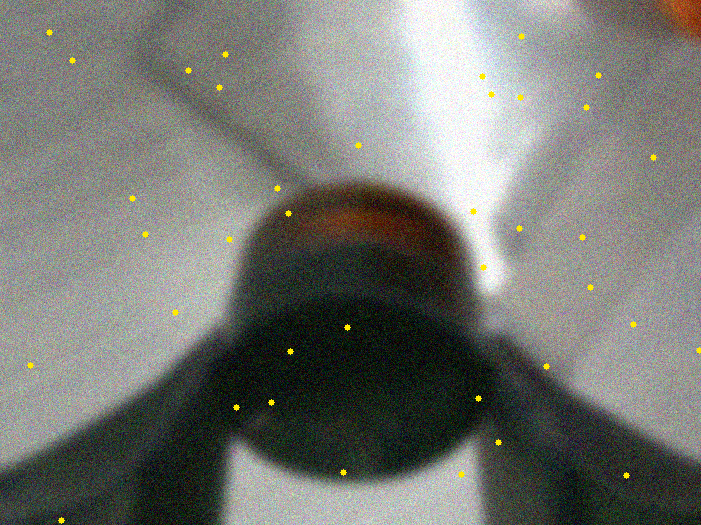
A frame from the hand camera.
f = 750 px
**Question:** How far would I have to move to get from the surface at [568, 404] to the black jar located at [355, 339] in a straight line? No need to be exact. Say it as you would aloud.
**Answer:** thirty-seven millimetres

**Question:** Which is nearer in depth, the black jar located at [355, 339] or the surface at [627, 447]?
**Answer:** the surface at [627, 447]

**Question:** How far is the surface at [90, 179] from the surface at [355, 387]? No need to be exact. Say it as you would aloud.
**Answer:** one hundred forty-eight millimetres

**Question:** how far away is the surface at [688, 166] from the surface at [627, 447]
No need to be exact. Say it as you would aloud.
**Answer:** two hundred forty-six millimetres

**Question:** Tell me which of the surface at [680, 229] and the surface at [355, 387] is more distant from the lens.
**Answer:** the surface at [680, 229]

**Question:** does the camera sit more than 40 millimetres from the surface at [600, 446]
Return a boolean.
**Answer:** true

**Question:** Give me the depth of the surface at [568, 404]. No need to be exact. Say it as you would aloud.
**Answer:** one hundred two millimetres

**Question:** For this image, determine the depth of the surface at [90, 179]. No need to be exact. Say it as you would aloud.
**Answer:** two hundred forty-one millimetres

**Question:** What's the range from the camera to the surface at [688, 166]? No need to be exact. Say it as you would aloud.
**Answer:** two hundred ninety-nine millimetres

